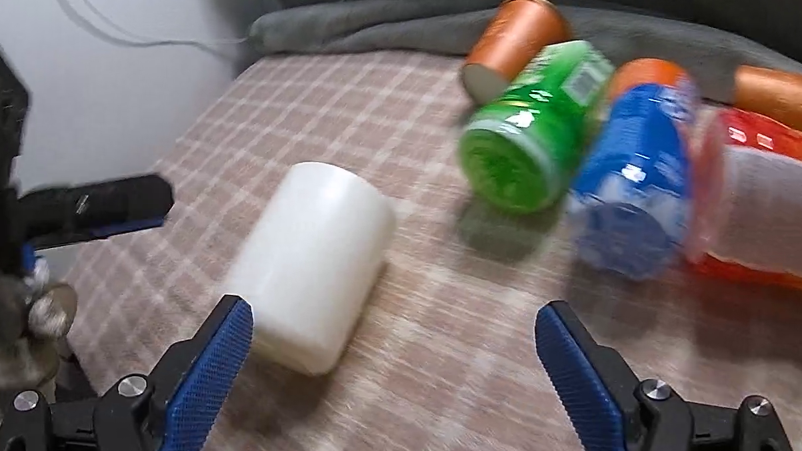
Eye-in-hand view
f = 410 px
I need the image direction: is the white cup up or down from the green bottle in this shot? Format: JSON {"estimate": "down"}
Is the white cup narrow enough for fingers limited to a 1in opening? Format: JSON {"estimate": false}
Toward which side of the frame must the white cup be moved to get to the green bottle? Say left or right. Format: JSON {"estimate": "right"}
